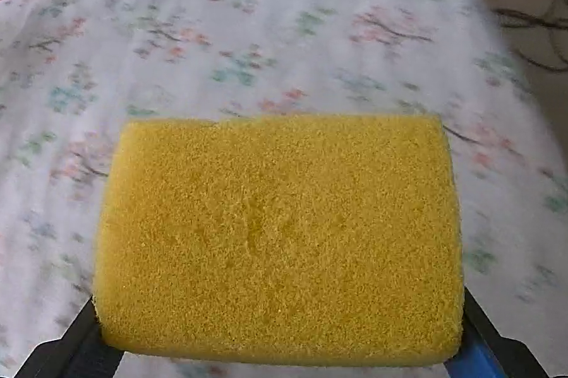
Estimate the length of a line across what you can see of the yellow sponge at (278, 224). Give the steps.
Actual span ≈ 5.5 cm
Opposite edges: (278, 117), (278, 363)
Apparent span = 363 − 117 = 246 px
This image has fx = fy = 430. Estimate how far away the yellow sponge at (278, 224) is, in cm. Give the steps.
Distance = focal length × actual span / apparent span = 430 × 5.5 / 246 = 9.6 cm
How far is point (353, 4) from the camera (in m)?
0.28
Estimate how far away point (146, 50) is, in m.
0.29
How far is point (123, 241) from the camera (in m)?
0.09
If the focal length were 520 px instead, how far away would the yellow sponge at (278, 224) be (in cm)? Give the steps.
Distance = focal length × actual span / apparent span = 520 × 5.5 / 246 = 11.6 cm
